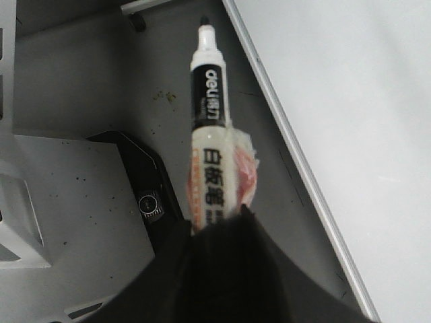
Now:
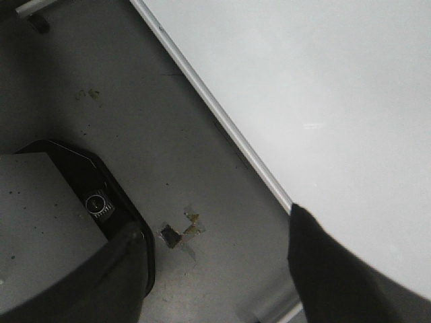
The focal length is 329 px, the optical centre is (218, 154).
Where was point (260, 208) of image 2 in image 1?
[308, 250]
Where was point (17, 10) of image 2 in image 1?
[122, 7]
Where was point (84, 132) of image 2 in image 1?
[153, 132]
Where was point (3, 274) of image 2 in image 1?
[52, 258]
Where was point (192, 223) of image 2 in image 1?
hidden
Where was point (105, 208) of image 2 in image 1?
[155, 210]
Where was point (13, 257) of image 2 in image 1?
[65, 243]
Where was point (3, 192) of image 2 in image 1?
[71, 176]
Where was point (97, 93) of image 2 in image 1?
[174, 97]
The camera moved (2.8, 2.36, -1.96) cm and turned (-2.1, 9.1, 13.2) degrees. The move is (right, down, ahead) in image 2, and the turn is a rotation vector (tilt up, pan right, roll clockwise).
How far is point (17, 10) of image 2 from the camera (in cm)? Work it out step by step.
Match in image 1: (122, 7)
Lens distortion: small
Corrected for the turn = (122, 7) rotated by (2.1, -9.1, -13.2) degrees = (24, 16)
Shift in x = 24 - 17 = 7 px, too small to triangulate
Depth ≈ 92.4 cm
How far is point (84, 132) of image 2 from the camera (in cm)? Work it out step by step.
Match in image 1: (153, 132)
Lens distortion: small
Corrected for the turn = (153, 132) rotated by (2.1, -9.1, -13.2) degrees = (92, 141)
Shift in y = 141 - 132 = 9 px, too small to triangulate
Depth ≈ 93.7 cm
